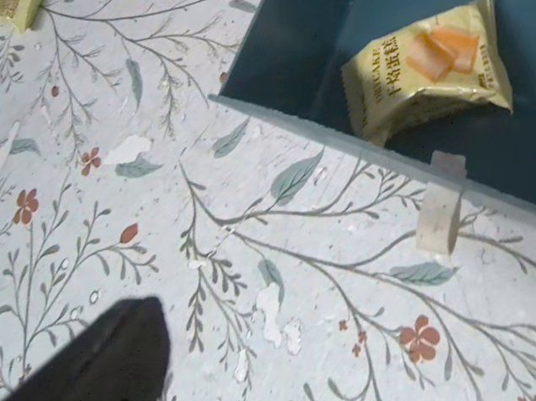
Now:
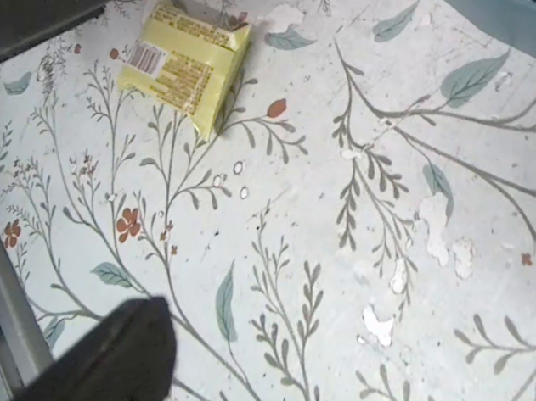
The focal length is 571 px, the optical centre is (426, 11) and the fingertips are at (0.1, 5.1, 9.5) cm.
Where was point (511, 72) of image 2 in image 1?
[326, 167]
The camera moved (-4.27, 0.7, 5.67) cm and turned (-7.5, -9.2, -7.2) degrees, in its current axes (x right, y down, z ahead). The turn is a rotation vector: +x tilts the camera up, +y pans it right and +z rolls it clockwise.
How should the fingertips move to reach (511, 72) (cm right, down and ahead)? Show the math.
In image 1: (326, 167)
Lens distortion: small
Corrected for the turn = (326, 167) rotated by (7.5, 9.2, 7.2) degrees = (407, 80)
Shift in x = 407 − 511 = -104 px
Pixels from centre = 407 − 426 = -19 px
Depth = (focal length × move right − pixels from centre × move ahead) ÷ shift = (571 × (-4.27) − (-19) × 5.67) ÷ (-104) = (-2438.17 − (-107.73)) ÷ (-104) = -2330.44 ÷ (-104) = 22.4 cm
Right of the camera ≈ 3.4 cm
Down from the camera ≈ 2.2 cm
Offset = (right, down, depth) − fingertips = (3.4, 2.2, 22.4) − (0.1, 5.1, 9.5) = (3.3, -2.9, 12.9) cm
Would the fingertips close on that exact spot? no
